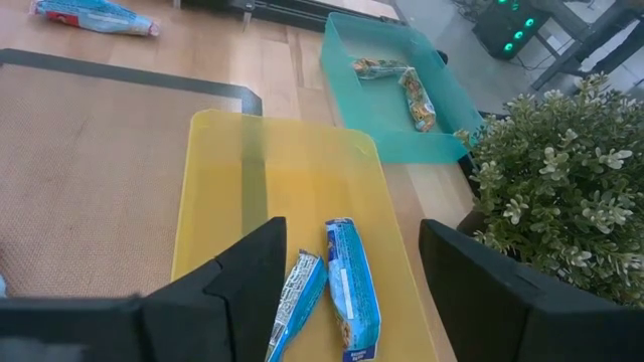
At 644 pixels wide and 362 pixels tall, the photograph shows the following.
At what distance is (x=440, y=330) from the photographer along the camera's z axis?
13.15 inches

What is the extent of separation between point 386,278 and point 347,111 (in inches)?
9.62

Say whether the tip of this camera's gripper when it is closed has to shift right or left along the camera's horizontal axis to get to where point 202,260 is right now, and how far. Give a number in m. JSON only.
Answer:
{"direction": "left", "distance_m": 0.117}

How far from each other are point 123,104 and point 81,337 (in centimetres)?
39.8

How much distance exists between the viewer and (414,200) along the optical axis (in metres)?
0.421

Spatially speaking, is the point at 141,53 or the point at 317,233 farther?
the point at 141,53

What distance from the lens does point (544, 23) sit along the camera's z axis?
2.838 m

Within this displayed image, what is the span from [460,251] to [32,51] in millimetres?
490

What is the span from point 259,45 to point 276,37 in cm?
4.5

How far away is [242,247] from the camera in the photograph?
0.079 meters

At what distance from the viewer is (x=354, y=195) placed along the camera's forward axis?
1.221 feet

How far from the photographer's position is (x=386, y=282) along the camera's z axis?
299 millimetres

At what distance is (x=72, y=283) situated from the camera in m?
0.249

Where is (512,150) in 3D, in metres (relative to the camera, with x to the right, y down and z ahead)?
(0.176, -0.026, 0.295)

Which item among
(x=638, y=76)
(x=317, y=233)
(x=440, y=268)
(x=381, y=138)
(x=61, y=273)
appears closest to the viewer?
(x=440, y=268)

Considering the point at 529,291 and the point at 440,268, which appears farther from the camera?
the point at 440,268

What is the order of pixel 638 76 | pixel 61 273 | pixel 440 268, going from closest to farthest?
pixel 440 268 → pixel 61 273 → pixel 638 76

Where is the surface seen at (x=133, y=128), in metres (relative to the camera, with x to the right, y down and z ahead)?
(-0.205, -0.054, 0.348)

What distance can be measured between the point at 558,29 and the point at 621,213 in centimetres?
342.6

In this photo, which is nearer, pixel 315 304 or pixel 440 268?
pixel 440 268

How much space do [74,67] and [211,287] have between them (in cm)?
43.3

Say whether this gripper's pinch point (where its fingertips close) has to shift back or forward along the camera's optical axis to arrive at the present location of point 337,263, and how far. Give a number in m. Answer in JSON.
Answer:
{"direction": "forward", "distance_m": 0.194}

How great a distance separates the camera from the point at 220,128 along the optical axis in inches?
12.58

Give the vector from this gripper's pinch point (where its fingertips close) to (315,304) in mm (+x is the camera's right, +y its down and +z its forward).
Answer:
(-16, 91, 172)

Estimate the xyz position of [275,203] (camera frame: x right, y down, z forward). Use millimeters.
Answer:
(-50, 27, 349)

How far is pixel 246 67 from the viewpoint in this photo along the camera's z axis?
1.538 ft

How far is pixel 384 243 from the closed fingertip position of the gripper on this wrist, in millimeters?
211
